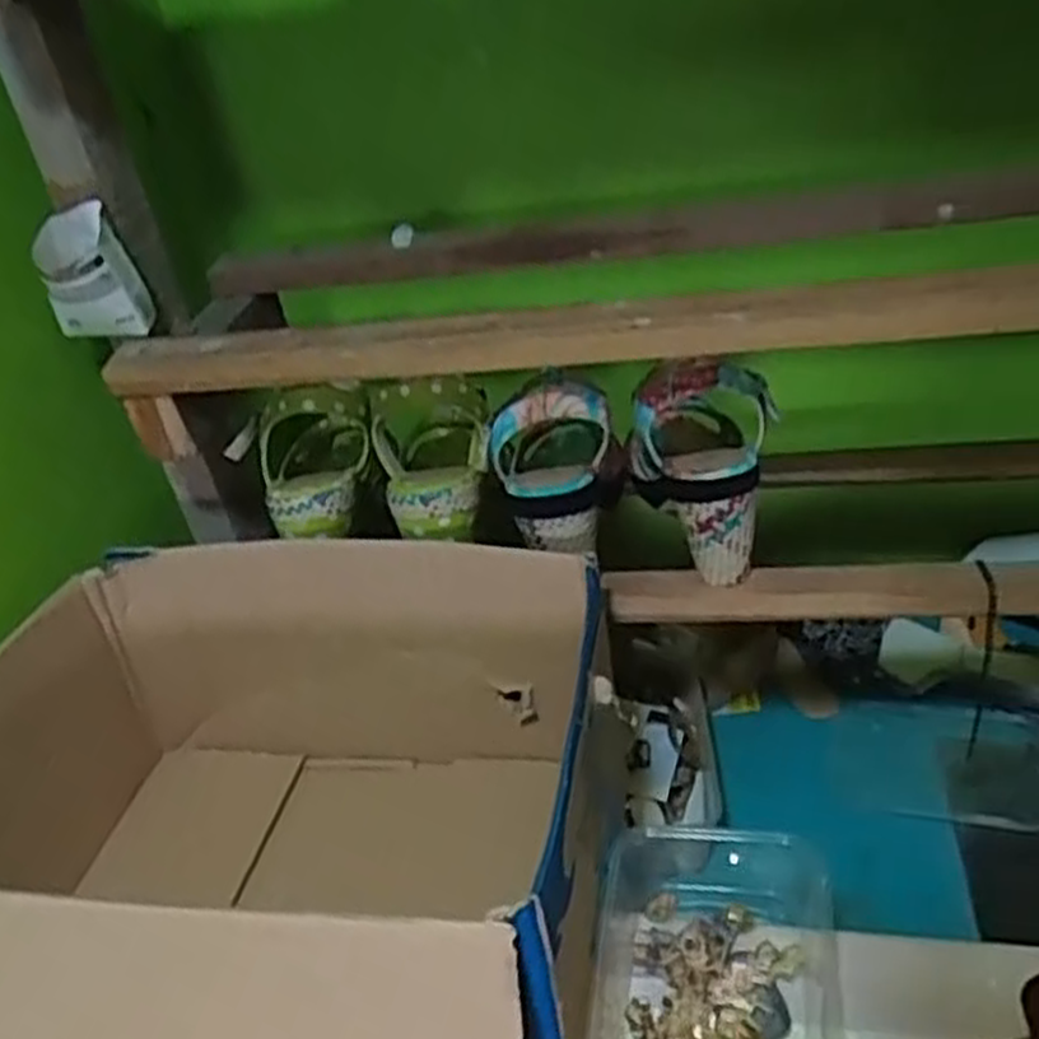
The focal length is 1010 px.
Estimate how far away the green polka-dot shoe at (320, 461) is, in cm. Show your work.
Edge pixels: (315, 385), (315, 538)
Actual span across the view: about 11.6 cm
Span in pixels = 538 - 385 = 153 px
Depth = focal length * actual span / span in pixels = 1010 * 11.6 / 153 = 76.6 cm
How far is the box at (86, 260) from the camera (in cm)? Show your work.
Edge pixels: (85, 200), (143, 337)
Actual span across the view: about 9.5 cm
Span in pixels = sqrt((143 - 85)^2 + (337 - 200)^2) = 149 px
Depth = focal length * actual span / span in pixels = 1010 * 9.5 / 149 = 64.4 cm
